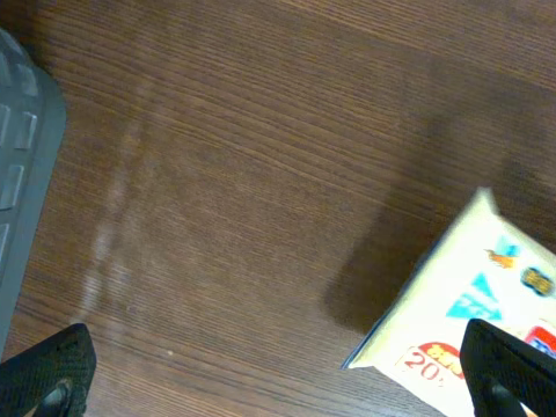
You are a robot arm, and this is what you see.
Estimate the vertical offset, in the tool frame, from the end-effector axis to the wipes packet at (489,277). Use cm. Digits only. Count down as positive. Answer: 6.1
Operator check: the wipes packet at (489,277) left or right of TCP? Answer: right
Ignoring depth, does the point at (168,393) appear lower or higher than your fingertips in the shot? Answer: lower
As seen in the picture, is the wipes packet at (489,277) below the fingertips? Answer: no
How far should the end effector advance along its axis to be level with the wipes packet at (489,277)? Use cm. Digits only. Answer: 10.9
